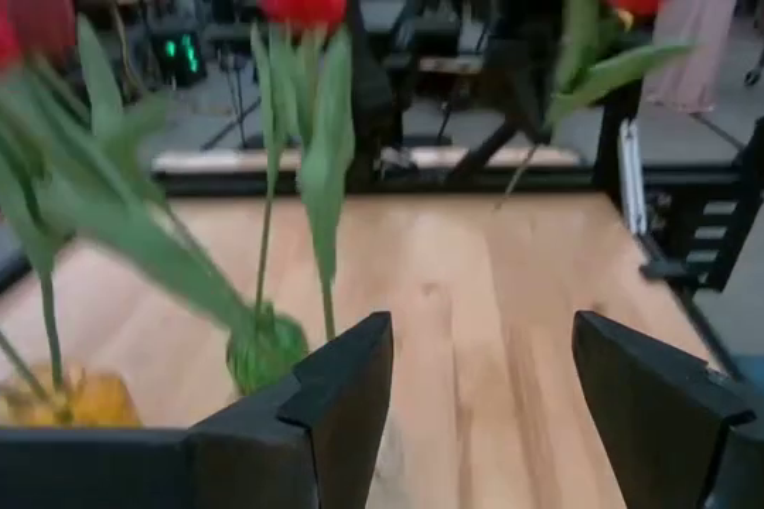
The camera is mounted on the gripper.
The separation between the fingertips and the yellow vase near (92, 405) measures 290 mm.
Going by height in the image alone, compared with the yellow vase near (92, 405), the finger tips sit higher.
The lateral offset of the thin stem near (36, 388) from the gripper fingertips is 248 mm to the left.
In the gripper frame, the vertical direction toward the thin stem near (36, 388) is down.
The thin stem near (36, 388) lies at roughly 266 mm from the camera.
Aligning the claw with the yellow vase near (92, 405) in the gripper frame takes 225 mm to the left and 124 mm down.
